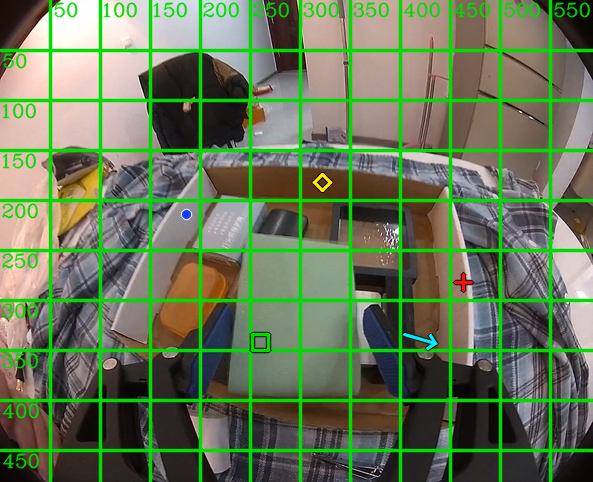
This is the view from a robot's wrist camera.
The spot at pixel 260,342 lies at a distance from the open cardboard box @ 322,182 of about 5.7 inches.
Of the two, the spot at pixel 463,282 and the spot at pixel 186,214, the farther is the spot at pixel 186,214.
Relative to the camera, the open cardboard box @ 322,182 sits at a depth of 7.7 inches.
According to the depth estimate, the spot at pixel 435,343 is 5.2 inches from the camera.
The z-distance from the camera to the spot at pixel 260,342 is 4.3 inches.
